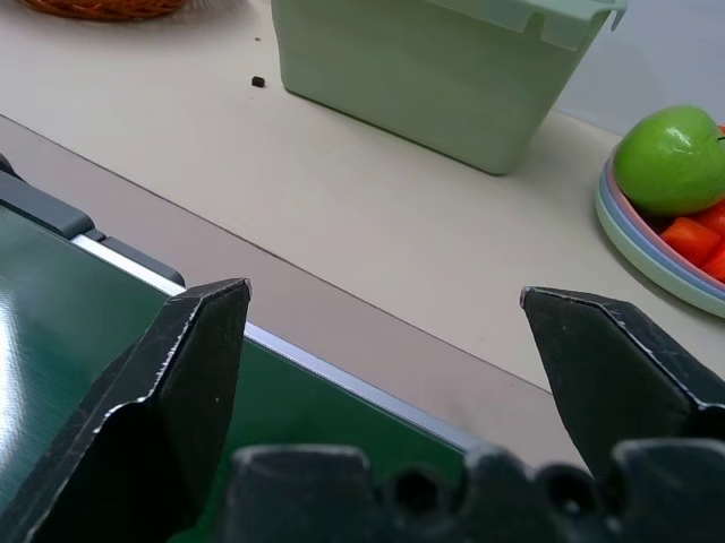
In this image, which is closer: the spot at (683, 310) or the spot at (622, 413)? the spot at (622, 413)
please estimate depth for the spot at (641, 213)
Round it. 31 cm
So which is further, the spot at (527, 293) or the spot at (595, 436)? the spot at (527, 293)
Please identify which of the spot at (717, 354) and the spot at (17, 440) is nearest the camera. the spot at (17, 440)
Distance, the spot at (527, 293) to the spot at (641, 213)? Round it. 27 cm
